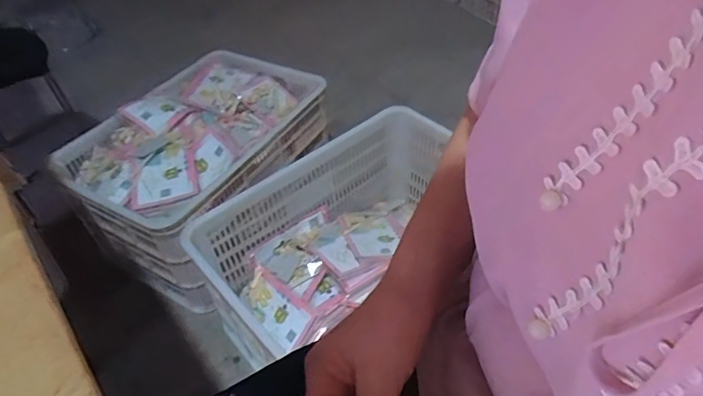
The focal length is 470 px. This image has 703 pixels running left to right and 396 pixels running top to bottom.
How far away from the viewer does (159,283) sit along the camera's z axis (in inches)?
42.88

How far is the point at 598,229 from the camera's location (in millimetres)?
206

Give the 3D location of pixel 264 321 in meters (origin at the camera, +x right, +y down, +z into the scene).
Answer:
(-0.191, 0.270, 1.021)

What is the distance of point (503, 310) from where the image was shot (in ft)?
0.961

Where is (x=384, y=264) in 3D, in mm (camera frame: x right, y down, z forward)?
(70, 143, 1004)

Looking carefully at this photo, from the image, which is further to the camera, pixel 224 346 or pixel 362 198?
pixel 362 198

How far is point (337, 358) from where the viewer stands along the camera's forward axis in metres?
0.296

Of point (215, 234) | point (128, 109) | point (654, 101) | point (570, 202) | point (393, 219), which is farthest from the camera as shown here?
point (393, 219)

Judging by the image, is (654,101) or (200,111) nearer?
(654,101)

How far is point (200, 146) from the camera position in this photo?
1.046m

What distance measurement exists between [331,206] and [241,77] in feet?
1.347

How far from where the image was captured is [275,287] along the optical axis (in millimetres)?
1019

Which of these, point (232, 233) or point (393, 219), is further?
point (393, 219)

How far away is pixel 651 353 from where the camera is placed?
6.60 inches

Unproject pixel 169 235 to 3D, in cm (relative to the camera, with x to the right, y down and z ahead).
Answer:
(-35.2, 7.3, 90.2)

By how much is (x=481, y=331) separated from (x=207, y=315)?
0.935 m

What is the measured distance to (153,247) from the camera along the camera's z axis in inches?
38.21

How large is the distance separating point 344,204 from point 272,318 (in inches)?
13.31

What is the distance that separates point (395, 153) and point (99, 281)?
30.90 inches

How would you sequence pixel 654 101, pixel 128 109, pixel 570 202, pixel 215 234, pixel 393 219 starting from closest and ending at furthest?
pixel 654 101 → pixel 570 202 → pixel 215 234 → pixel 128 109 → pixel 393 219

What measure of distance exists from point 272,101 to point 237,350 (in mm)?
614

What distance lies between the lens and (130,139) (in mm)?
1042

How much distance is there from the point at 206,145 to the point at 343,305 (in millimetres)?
467
